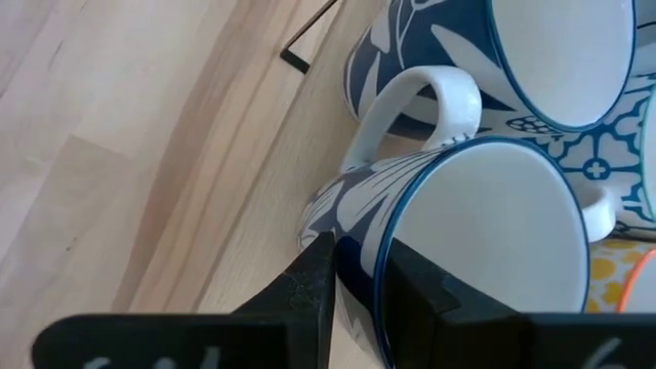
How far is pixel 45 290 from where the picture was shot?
0.835 ft

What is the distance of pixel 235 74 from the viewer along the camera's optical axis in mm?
315

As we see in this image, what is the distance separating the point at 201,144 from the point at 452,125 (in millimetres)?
257

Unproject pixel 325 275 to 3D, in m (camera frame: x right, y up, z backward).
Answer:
(0.001, -0.020, -0.075)

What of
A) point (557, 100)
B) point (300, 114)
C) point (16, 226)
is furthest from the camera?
point (16, 226)

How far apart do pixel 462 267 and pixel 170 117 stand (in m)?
0.27

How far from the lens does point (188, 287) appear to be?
0.30 m

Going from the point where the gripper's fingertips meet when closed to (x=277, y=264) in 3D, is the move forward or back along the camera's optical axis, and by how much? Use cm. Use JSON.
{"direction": "forward", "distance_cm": 7.3}

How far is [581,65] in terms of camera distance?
130 millimetres

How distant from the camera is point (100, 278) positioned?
10.65 inches

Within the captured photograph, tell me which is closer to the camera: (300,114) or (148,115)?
(300,114)

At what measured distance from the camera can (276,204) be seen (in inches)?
7.18

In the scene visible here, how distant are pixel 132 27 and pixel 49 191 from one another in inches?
5.87

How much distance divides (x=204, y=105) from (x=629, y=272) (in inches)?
12.18

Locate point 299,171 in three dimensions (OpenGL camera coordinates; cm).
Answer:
(-1.3, 0.8, -18.8)

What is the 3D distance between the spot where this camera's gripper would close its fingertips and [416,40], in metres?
0.08

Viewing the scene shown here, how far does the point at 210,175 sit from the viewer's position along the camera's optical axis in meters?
0.31

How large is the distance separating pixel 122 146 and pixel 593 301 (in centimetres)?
32.4

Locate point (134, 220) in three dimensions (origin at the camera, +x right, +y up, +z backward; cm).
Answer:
(-16.0, -2.9, -28.0)

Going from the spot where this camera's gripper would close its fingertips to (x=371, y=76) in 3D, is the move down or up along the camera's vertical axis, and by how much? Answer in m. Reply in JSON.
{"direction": "up", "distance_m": 0.070}

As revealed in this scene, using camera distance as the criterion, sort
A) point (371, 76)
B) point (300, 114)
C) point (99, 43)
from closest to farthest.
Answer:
1. point (371, 76)
2. point (300, 114)
3. point (99, 43)

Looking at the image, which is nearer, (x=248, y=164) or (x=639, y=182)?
(x=639, y=182)

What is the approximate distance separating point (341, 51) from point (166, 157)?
0.602ft

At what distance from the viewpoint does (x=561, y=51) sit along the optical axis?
5.22 inches

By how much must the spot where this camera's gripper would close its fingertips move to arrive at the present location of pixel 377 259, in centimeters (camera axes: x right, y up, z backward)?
(0.3, 0.1, 2.9)

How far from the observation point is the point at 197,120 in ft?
0.99

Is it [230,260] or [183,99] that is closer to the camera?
[230,260]
